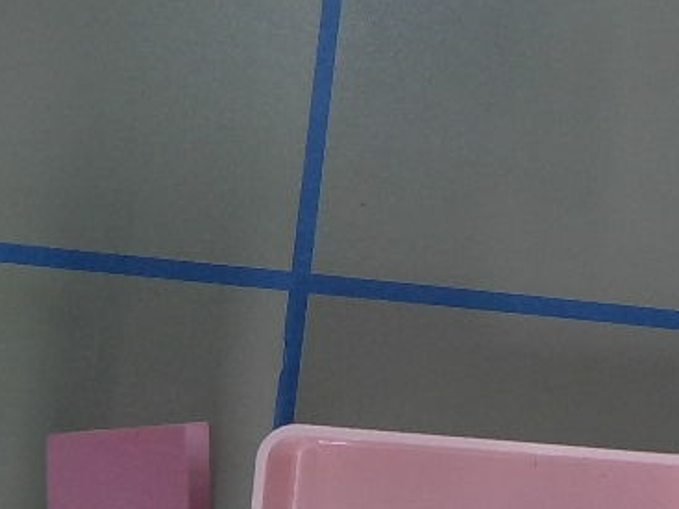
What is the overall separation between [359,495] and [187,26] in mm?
259

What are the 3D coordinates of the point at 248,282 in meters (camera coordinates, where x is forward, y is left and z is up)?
(0.441, 0.046, -0.014)

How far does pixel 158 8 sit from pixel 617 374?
308mm

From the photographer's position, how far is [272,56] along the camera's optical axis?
458 mm

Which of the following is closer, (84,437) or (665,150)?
(84,437)

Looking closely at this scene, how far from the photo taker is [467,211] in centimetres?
44.6

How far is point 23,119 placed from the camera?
1.490 ft

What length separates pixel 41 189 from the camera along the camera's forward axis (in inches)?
17.66

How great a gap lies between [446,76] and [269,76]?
9.4 cm

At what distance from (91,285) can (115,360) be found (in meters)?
0.040

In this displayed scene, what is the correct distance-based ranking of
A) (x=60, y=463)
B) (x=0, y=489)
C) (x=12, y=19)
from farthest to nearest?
(x=12, y=19) > (x=0, y=489) > (x=60, y=463)

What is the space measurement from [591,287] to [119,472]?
249 mm

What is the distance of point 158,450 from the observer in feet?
1.218

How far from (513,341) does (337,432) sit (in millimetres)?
143

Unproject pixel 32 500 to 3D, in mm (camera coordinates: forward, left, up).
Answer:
(426, 151, -122)

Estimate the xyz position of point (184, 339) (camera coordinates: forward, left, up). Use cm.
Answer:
(43.7, 7.9, -4.3)

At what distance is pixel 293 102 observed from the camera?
455 mm

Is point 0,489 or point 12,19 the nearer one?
point 0,489

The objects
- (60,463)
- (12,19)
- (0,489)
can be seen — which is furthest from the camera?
(12,19)

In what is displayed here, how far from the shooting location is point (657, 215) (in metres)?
0.445

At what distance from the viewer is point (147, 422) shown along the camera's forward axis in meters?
0.431

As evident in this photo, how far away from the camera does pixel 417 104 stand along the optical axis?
17.88 inches

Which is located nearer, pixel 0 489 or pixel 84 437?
pixel 84 437
